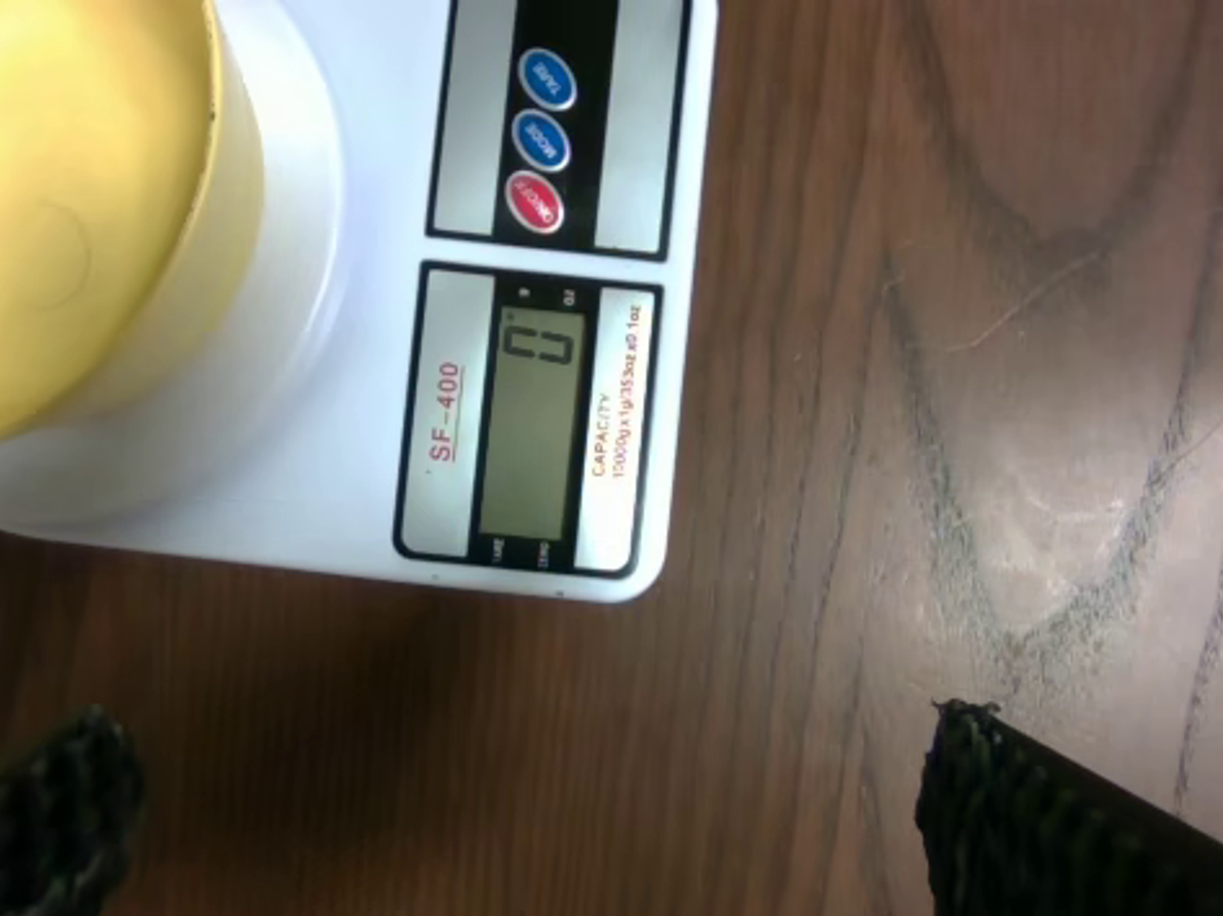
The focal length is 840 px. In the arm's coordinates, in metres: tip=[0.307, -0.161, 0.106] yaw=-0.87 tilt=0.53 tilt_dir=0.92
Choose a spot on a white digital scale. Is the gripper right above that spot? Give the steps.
White digital scale: pixel (409, 430)
Spot straight below the gripper: (592, 630)
Gap right in the picture ≈ -0.040 m
Gap up in the picture ≈ 0.047 m
Picture right, in the arm's axes = (cos(yaw), sin(yaw)) = (cos(-0.87), sin(-0.87)) = (0.645, -0.764)
Picture up, in the arm's axes = (-sin(yaw), cos(yaw)) = (0.764, 0.645)
Move = gap right × picture right + gap up × picture up = -0.040 × (0.645, -0.764) + 0.047 × (0.764, 0.645) = (0.010, 0.061) m
Goal = tip + move = (0.307, -0.161) + (0.010, 0.061) = (0.317, -0.100) m
Distance to move = √(0.010² + 0.061²) = 0.062 m
Lined up (within 0.02 m)? 0.062 ≥ 0.02, so no
